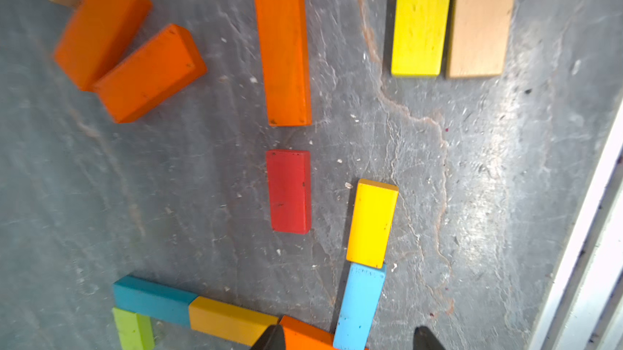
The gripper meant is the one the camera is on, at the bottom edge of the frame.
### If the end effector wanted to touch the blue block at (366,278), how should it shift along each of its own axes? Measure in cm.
right by 1.6; down by 4.8; forward by 8.4

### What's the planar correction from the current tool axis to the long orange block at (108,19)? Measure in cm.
left by 16.6; up by 11.9

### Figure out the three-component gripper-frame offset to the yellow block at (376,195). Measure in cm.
right by 2.1; up by 1.6; forward by 9.3

